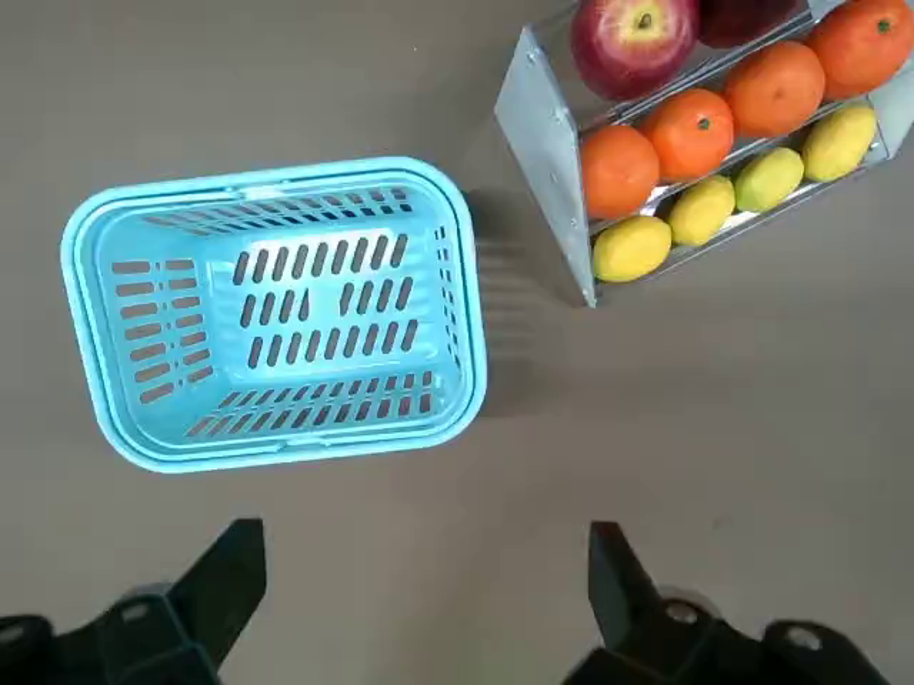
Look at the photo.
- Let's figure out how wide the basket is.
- About 32.0 cm
